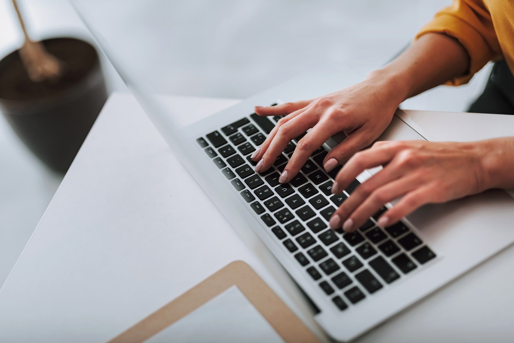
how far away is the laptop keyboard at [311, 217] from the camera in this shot 59.4 cm.
